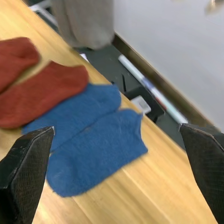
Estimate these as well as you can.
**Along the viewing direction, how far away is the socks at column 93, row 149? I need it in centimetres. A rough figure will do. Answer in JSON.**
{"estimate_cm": 27}

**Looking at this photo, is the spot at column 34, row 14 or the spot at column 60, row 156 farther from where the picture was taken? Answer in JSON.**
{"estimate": "spot at column 34, row 14"}

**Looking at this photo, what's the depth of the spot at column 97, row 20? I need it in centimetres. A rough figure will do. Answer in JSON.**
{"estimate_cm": 29}

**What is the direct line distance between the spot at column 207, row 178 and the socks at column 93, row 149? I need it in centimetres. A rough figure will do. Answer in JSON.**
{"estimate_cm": 21}

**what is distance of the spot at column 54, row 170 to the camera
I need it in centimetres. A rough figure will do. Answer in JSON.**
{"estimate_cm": 25}

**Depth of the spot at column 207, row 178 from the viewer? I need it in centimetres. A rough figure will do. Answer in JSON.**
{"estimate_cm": 8}

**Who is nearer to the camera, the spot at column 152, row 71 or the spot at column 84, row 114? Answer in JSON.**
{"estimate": "spot at column 84, row 114"}

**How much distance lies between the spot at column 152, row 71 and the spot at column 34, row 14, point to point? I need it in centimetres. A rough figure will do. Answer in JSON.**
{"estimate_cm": 86}

